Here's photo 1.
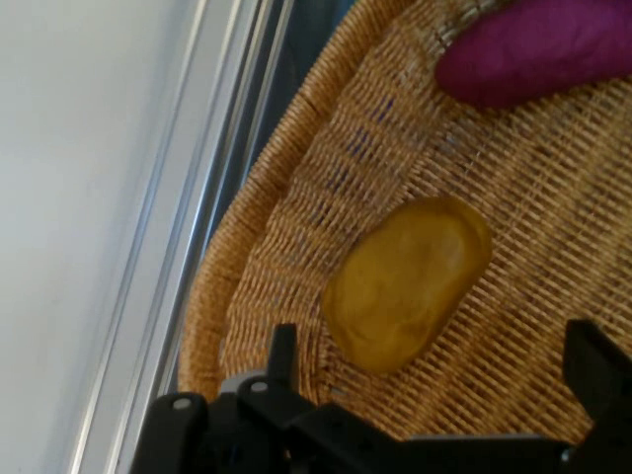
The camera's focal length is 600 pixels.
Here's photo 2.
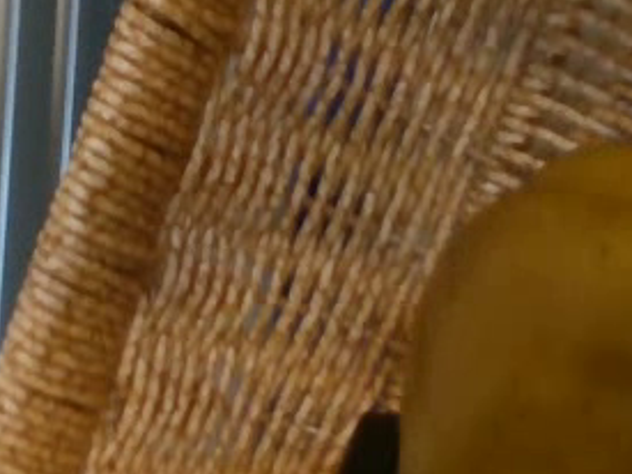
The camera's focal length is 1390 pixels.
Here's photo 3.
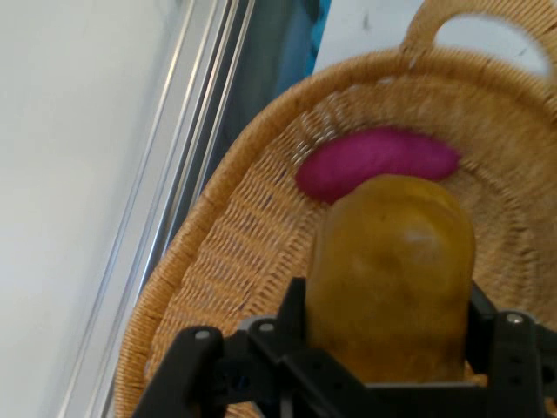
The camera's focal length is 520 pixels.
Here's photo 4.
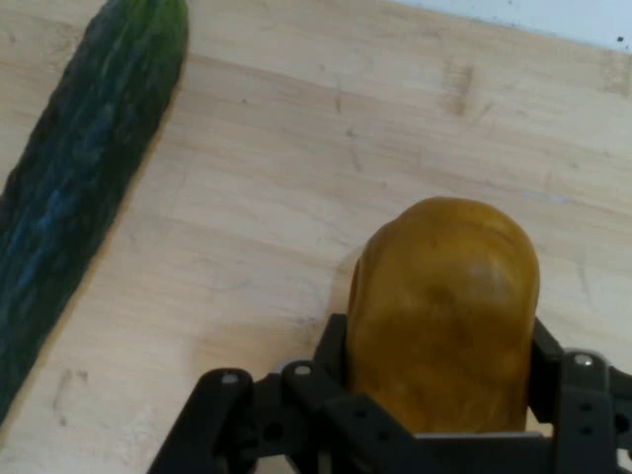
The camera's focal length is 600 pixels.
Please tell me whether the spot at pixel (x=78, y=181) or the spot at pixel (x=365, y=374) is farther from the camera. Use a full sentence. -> As for the spot at pixel (x=78, y=181) and the spot at pixel (x=365, y=374), the farther away is the spot at pixel (x=78, y=181).
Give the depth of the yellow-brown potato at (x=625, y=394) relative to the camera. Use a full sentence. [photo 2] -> The yellow-brown potato at (x=625, y=394) appears at a camera distance of 14.6 cm.
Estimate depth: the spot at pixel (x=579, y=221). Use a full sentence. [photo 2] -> The range from the camera to the spot at pixel (x=579, y=221) is 15.1 cm.
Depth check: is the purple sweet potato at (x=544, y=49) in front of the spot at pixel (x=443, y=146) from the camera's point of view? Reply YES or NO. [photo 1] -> YES
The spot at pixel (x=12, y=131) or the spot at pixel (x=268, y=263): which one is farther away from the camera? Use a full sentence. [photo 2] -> Between the spot at pixel (x=12, y=131) and the spot at pixel (x=268, y=263), the object deeper in the scene is the spot at pixel (x=12, y=131).
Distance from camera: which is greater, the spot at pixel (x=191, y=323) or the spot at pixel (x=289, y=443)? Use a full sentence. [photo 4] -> Looking at the spot at pixel (x=191, y=323) and the spot at pixel (x=289, y=443), the one further back is the spot at pixel (x=191, y=323).
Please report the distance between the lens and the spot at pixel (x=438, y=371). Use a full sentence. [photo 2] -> Measured from the camera, the spot at pixel (x=438, y=371) is 15.7 cm away.
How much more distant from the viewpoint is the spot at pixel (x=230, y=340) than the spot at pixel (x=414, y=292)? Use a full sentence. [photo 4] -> The range offset of the spot at pixel (x=230, y=340) beyond the spot at pixel (x=414, y=292) is 9.1 cm.
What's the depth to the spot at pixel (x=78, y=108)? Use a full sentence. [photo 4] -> The distance between the lens and the spot at pixel (x=78, y=108) is 22.7 cm.
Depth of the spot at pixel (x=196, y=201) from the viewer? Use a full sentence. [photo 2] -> The distance between the camera and the spot at pixel (x=196, y=201) comes out to 24.8 cm.
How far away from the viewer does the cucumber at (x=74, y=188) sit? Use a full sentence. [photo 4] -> Seen from the camera, the cucumber at (x=74, y=188) lies at a depth of 22.4 cm.
